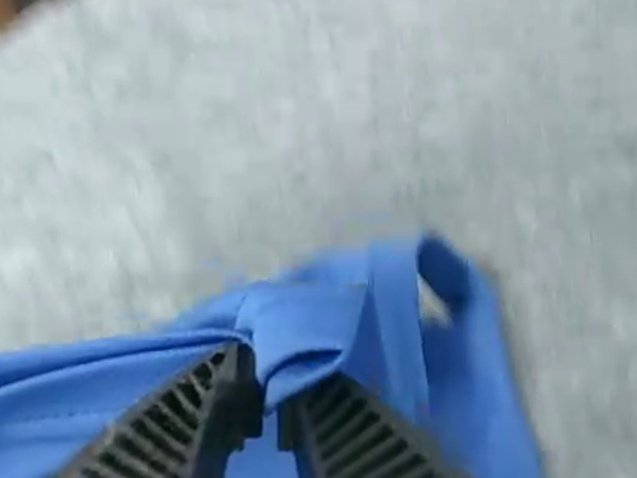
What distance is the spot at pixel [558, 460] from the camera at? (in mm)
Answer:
225
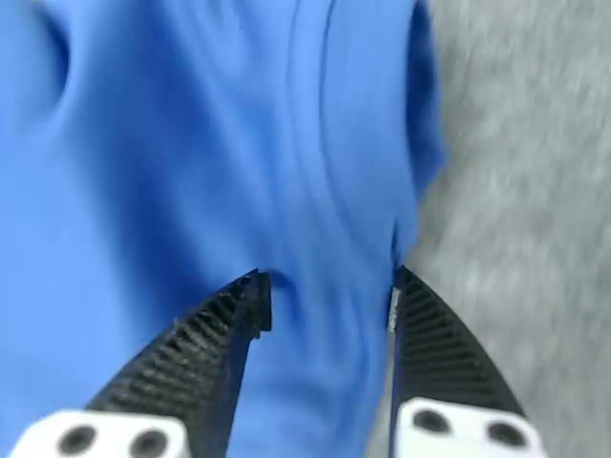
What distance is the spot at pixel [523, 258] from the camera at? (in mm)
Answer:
123
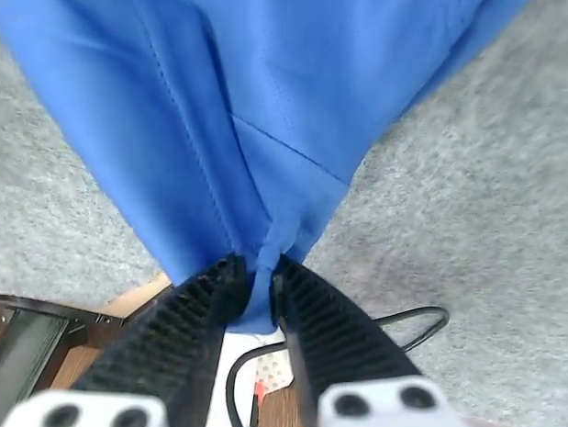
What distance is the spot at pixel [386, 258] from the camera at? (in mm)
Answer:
213
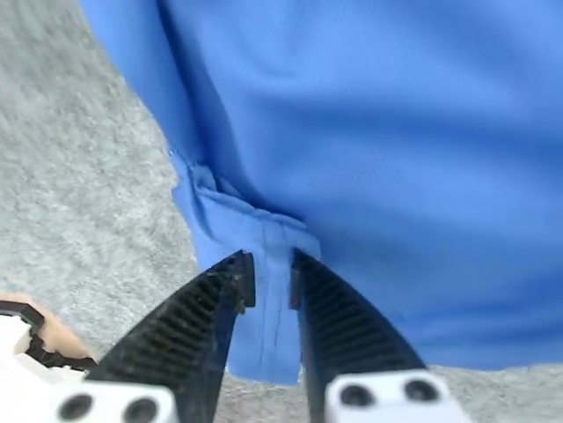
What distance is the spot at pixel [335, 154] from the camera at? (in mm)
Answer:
127
